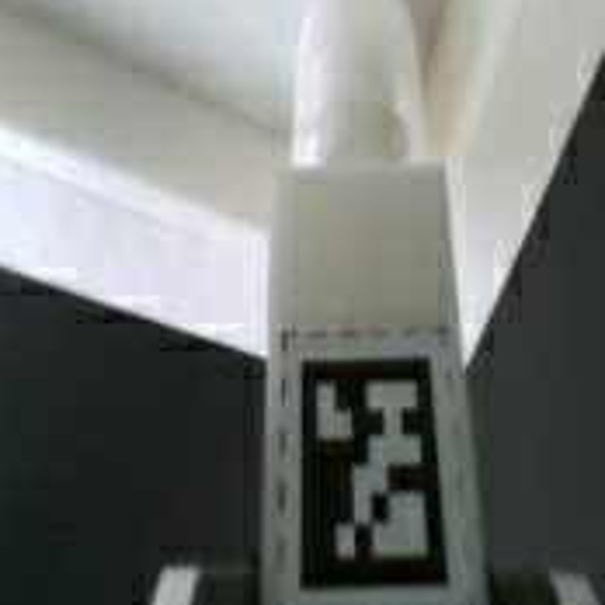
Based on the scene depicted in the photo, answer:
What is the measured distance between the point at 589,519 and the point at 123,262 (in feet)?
0.677

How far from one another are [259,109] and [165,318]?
42mm

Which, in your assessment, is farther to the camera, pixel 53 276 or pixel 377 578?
pixel 53 276

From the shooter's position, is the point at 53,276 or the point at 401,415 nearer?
the point at 401,415

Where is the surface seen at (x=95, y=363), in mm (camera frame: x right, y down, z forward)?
(-73, 12, 199)

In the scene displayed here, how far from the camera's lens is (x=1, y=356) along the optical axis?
0.198 metres

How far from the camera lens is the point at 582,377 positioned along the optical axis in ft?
0.662

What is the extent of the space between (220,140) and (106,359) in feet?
0.255

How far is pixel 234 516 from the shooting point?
0.771 ft

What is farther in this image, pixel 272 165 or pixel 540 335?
pixel 540 335

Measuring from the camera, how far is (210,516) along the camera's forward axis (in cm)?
23.5

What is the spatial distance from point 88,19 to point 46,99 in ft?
0.060

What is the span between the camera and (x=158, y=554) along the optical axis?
247 mm

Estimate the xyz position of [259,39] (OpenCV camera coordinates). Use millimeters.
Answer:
(-12, -39, 148)

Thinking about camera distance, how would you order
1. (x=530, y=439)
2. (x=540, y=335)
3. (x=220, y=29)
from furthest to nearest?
(x=530, y=439) → (x=540, y=335) → (x=220, y=29)

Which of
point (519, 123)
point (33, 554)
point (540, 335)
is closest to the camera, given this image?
point (519, 123)

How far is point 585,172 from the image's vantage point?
6.54 inches

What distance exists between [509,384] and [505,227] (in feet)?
0.247

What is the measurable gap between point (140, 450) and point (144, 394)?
0.019 m

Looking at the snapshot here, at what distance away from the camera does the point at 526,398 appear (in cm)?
20.7

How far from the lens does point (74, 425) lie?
0.698 feet

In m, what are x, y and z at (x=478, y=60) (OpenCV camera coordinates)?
(0.040, -0.031, 0.122)

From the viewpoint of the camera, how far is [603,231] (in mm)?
174
